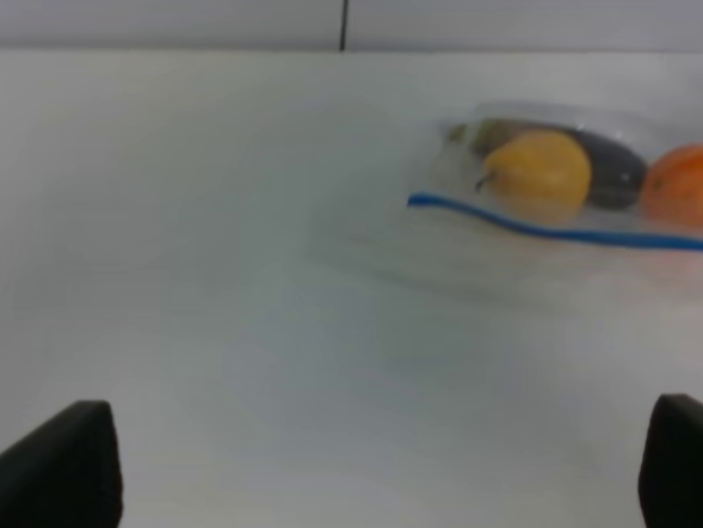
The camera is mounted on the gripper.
Where along the depth axis is pixel (488, 336), counting from the camera?
[A] 104 cm
[B] 25 cm
[C] 51 cm
[D] 213 cm
Answer:
C
Is the distance from the camera to pixel (234, 102) smaller than the distance from the camera to pixel (426, 458)?
[A] Yes
[B] No
Answer:
B
For this photo, is pixel (290, 220) or pixel (387, 490) closer to the camera?
[A] pixel (290, 220)
[B] pixel (387, 490)
Answer:
B
